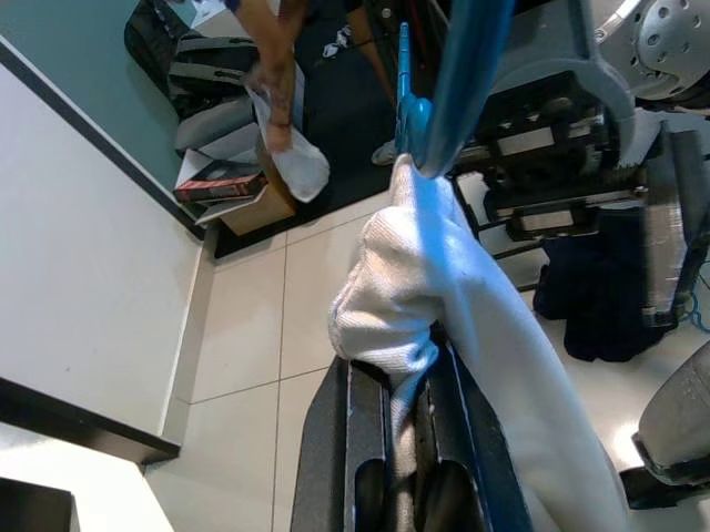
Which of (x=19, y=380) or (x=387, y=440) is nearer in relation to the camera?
(x=387, y=440)

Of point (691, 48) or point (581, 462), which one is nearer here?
point (581, 462)

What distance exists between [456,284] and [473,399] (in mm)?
21

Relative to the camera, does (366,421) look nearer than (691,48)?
Yes

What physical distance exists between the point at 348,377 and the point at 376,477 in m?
0.017

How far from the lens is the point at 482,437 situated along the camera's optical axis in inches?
2.84

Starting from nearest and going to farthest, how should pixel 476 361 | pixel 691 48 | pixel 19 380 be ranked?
pixel 476 361 → pixel 691 48 → pixel 19 380

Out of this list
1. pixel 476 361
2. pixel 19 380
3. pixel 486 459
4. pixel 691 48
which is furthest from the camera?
pixel 19 380

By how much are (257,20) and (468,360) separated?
125.6 centimetres

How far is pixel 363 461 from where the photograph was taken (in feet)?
0.217

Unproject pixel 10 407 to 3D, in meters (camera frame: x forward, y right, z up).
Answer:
(0.959, -0.745, -0.307)

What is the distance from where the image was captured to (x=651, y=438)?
0.657 metres

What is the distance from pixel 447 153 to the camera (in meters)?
0.067

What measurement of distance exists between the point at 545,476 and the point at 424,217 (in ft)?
0.235

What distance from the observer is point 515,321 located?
0.097 metres

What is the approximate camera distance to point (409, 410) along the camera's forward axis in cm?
7.7

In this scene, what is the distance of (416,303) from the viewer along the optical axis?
3.10 inches

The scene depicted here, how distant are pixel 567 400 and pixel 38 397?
1.169 meters

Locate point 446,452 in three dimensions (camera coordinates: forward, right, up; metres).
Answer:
(0.067, 0.013, -0.028)

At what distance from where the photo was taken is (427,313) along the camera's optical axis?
80mm

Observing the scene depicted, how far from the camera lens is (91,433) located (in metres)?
1.049

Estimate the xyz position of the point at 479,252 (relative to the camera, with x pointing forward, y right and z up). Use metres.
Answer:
(0.089, 0.024, 0.002)
